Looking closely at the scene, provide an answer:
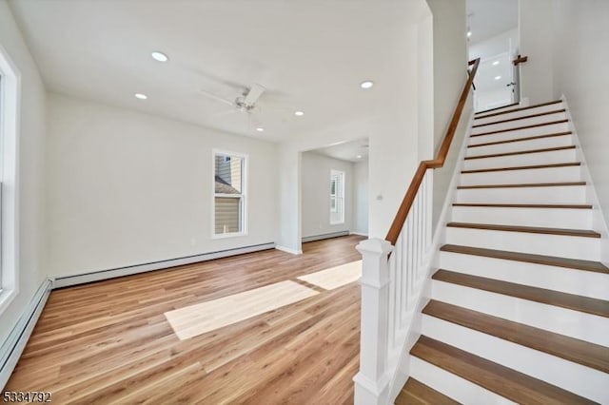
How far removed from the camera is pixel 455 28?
8.17 ft

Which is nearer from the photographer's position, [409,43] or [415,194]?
[415,194]

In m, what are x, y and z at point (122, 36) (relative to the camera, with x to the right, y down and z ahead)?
(-1.66, -1.51, 2.07)

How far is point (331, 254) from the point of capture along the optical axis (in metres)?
5.34

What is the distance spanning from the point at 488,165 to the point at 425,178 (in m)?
1.29

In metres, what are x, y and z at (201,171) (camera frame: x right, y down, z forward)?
(-2.07, -0.62, 4.57)

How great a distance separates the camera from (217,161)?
4.96 metres

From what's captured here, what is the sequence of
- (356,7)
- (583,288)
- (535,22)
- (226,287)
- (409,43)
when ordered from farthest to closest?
(535,22) → (226,287) → (409,43) → (356,7) → (583,288)

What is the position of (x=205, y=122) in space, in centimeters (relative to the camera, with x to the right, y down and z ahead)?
(-189, -152, 432)

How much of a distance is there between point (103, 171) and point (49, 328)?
2225mm

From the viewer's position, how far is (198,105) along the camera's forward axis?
11.6 ft

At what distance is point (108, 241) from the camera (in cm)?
355

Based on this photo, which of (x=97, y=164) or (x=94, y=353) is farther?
(x=97, y=164)

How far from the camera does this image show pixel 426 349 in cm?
143

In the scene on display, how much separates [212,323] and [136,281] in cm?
198

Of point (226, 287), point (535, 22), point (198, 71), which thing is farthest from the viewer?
point (535, 22)

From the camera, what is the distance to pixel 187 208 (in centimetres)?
440

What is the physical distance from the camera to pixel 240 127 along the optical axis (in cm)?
462

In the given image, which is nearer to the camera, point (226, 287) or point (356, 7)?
point (356, 7)

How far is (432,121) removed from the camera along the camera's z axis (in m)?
1.93

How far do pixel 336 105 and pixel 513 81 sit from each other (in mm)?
3888

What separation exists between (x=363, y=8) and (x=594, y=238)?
230 centimetres

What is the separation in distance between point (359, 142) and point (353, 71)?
2.70 m
